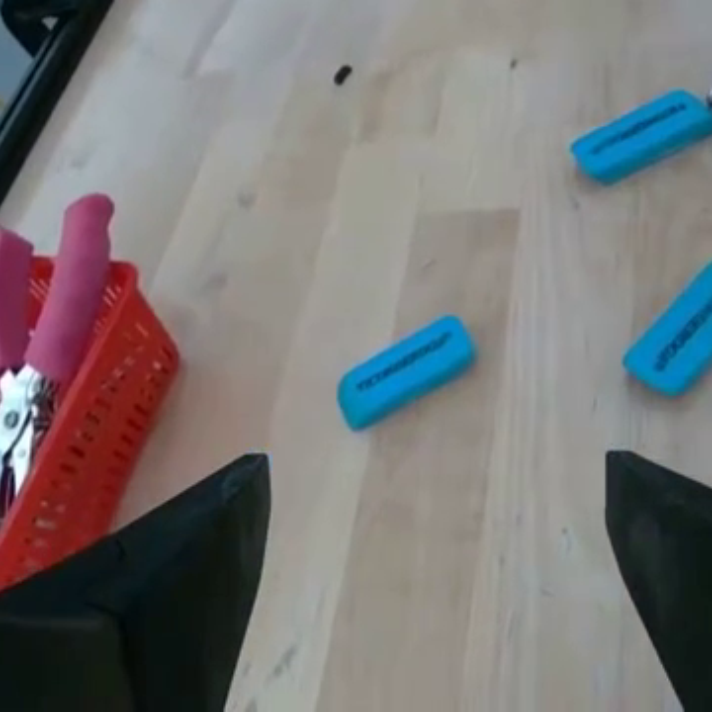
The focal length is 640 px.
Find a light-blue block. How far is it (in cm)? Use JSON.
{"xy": [673, 121], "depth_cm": 25.5}
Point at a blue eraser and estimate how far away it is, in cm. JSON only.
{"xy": [681, 345], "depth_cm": 21.3}
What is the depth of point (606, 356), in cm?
23.0
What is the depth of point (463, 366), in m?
0.243
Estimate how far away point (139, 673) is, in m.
0.063
